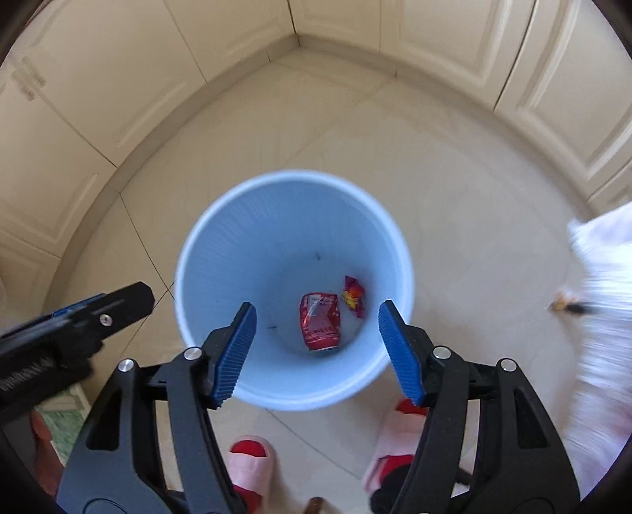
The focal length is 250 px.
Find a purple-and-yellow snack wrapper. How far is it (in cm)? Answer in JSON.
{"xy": [354, 298], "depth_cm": 42.7}
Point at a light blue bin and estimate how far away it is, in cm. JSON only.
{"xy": [205, 244], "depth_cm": 26.8}
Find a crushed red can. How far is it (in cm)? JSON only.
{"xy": [320, 322], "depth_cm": 41.5}
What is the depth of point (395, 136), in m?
0.575
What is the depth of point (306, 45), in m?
0.787
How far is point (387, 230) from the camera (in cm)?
21.5
